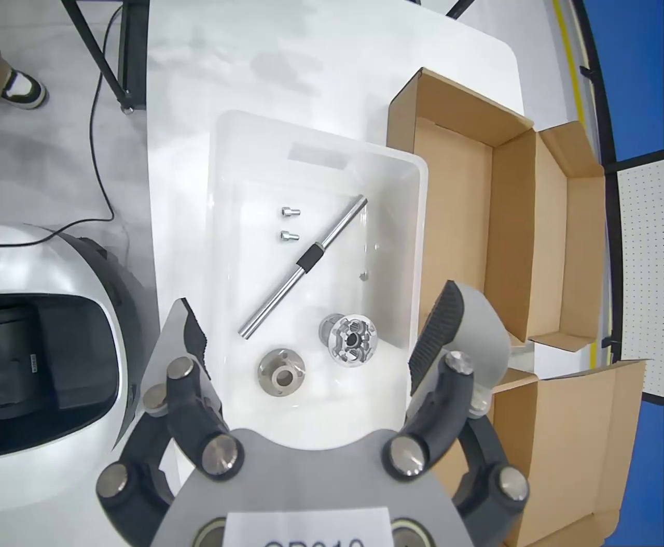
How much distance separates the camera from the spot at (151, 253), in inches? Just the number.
31.7
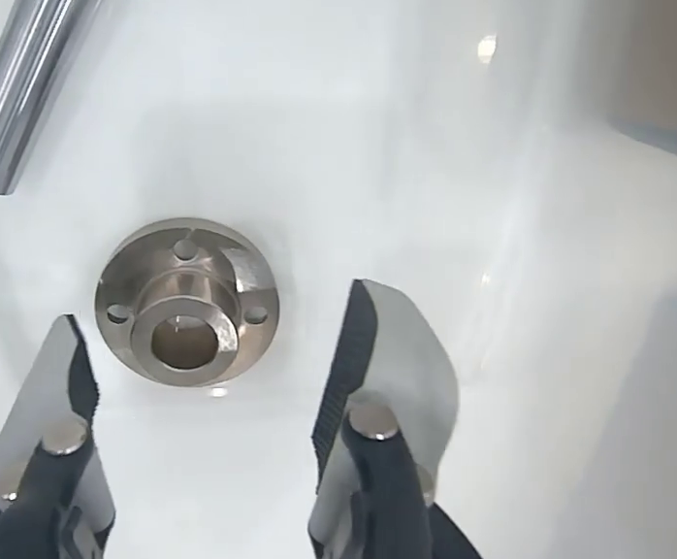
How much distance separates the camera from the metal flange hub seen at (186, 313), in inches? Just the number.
5.3
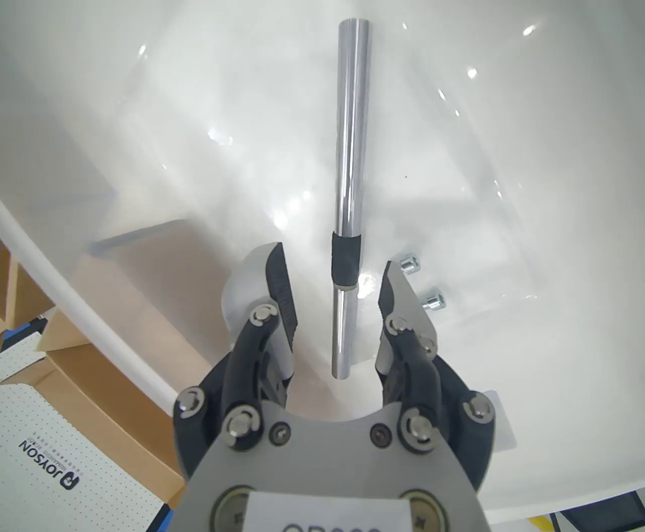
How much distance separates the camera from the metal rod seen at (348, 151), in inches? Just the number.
5.3
